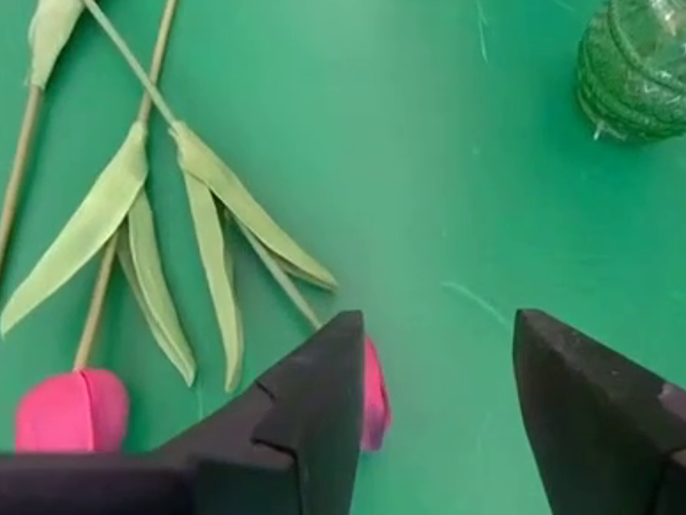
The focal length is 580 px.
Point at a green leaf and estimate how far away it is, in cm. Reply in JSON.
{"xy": [98, 216], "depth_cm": 23.1}
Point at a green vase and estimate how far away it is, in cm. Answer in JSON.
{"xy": [685, 30], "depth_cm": 22.8}
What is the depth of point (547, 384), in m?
0.090
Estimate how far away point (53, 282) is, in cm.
21.2
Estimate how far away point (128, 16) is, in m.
0.286
